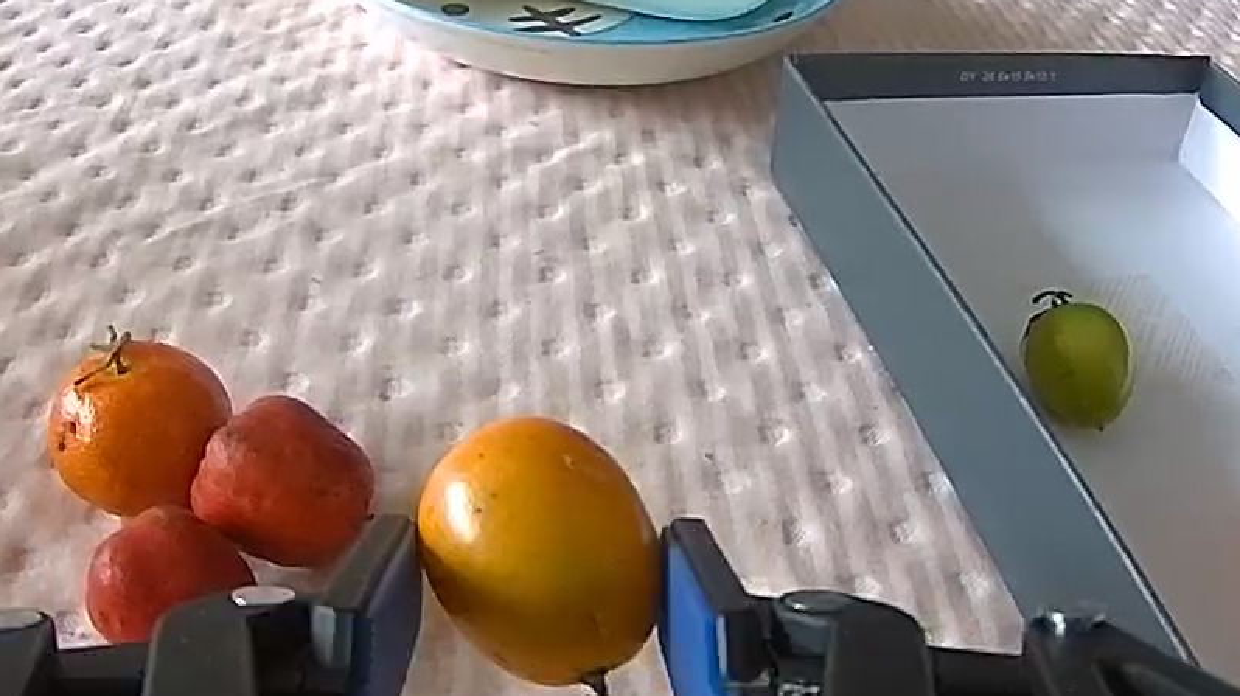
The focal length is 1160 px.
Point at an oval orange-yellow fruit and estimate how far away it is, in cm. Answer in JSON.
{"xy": [538, 553], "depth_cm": 13.8}
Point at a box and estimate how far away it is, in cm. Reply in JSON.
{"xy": [872, 266], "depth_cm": 29.1}
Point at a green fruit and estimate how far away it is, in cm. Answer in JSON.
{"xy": [1077, 362], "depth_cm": 26.1}
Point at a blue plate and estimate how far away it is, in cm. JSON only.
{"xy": [592, 48], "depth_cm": 36.2}
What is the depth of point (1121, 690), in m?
0.09
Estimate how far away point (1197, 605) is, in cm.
22.4
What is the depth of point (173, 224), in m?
0.33
